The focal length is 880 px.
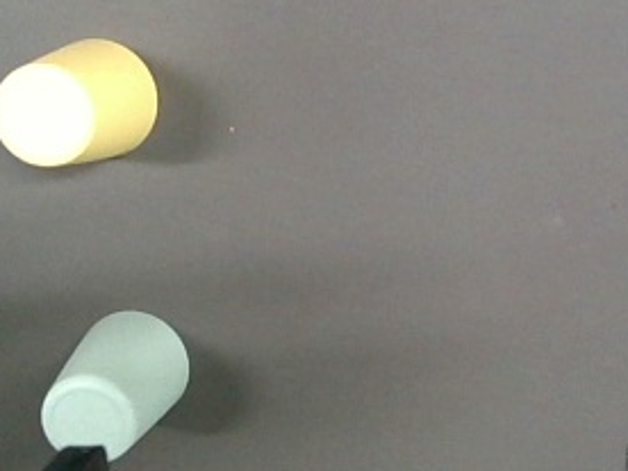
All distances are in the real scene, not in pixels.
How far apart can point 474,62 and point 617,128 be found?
3.97 inches

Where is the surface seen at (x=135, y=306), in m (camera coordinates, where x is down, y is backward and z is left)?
(0.046, -0.609, 0.118)

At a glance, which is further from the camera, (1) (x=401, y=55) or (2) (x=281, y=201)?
(2) (x=281, y=201)

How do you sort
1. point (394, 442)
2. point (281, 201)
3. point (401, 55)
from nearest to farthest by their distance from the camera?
point (401, 55) < point (281, 201) < point (394, 442)

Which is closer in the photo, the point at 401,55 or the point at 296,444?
the point at 401,55

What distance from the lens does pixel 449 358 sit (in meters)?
0.594

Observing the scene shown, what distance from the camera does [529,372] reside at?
0.590 metres

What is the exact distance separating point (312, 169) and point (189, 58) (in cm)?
10.4

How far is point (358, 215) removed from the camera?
574 mm

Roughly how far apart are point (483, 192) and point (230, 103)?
0.171 m

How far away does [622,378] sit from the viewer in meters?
0.584

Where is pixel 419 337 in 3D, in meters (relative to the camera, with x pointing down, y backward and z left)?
(0.068, -0.592, -0.072)

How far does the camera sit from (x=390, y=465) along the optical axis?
62.0 centimetres

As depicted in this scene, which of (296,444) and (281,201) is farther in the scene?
(296,444)

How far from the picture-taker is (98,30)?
56.2 cm

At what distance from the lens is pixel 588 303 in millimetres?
573

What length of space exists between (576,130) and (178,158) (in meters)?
0.256

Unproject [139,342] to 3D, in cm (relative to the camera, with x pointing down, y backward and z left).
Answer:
(6.7, -58.4, 11.0)

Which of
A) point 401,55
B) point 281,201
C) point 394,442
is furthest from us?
point 394,442

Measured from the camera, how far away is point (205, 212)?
1.923 ft

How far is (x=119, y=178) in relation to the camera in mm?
586

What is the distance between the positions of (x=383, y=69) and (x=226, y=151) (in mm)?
114

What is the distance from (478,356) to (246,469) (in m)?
0.181
